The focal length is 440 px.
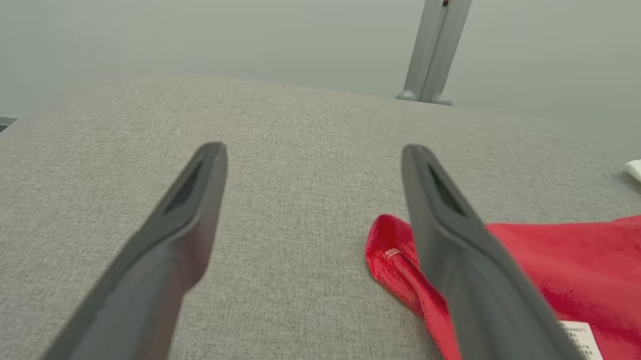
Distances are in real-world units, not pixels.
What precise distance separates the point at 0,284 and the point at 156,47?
2.084ft

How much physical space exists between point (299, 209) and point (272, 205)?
0.061 ft

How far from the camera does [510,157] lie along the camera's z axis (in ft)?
1.29

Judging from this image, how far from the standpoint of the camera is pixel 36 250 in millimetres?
246

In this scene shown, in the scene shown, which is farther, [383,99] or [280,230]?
[383,99]

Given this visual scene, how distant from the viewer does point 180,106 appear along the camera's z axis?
40.1 cm

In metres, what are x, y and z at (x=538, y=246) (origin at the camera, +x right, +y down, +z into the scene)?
(0.136, 0.041, 0.284)

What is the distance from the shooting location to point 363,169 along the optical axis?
13.60 inches

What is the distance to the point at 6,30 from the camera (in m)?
0.74

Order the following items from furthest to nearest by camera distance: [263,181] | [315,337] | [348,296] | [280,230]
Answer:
[263,181] → [280,230] → [348,296] → [315,337]

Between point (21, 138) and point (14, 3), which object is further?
point (14, 3)

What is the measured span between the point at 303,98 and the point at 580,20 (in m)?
0.59

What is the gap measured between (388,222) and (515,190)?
0.14m

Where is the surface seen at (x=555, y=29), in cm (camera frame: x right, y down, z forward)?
(41.5, -26.5, 76.3)

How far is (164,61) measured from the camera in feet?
2.57

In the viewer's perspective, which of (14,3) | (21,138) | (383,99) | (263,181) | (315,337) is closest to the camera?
(315,337)

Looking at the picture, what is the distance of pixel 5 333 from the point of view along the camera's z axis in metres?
0.21

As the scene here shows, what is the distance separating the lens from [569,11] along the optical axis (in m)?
0.74

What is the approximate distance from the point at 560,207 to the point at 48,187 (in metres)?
0.37

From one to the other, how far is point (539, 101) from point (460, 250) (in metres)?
0.88

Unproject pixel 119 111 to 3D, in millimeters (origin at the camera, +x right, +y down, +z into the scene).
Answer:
(-185, -63, 387)

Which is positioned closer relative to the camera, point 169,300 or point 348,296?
point 169,300

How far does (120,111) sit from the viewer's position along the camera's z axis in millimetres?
387
